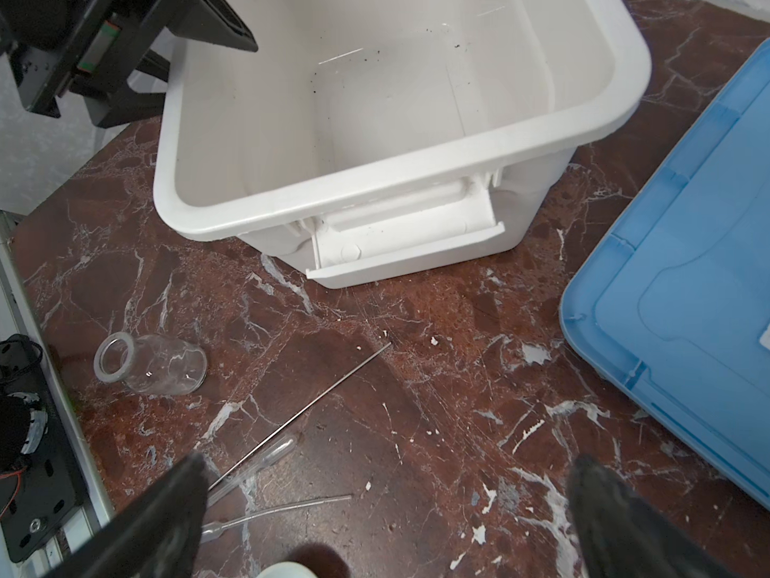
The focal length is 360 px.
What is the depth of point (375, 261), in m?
0.25
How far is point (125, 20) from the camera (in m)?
0.17
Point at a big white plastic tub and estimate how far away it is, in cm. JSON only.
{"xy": [373, 147], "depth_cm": 37.2}
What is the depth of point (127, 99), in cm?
20.7
